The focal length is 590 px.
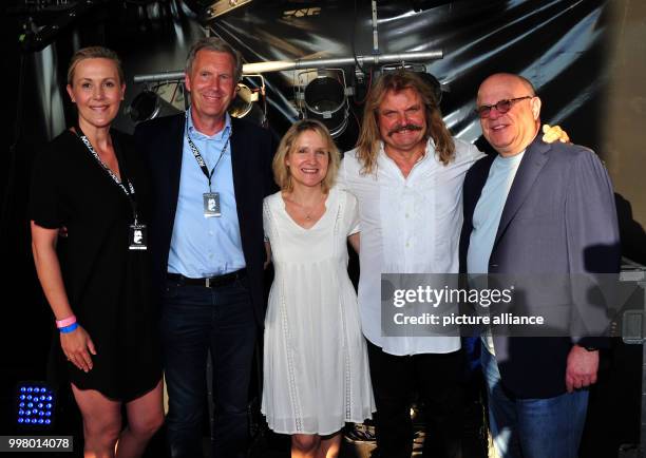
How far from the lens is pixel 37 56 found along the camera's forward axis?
344 cm

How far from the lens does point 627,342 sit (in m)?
2.57

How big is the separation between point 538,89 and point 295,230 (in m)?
1.80

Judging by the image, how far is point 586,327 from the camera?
1.84 meters

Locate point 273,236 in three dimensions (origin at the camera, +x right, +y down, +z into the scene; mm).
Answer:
(-194, 31, 2318)

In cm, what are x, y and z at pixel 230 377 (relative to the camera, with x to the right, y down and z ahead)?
(-38, 62, 243)

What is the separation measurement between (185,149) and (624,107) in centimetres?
238

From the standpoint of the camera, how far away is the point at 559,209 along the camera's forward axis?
1881 millimetres

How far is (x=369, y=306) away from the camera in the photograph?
2387 millimetres

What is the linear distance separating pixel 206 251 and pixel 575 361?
1.36 meters

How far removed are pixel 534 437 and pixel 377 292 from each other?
78cm

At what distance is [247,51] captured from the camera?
3.51 meters

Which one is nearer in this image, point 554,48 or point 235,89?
point 235,89

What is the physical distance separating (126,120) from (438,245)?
7.42 ft

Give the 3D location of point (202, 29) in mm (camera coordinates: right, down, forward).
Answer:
(-738, -1222, 3578)

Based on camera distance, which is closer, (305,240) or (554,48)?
(305,240)

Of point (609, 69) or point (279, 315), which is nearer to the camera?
point (279, 315)

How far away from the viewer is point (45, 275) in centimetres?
195

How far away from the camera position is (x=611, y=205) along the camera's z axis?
6.00 feet

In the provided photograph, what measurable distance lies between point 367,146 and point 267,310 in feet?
2.61

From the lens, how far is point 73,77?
2018 mm
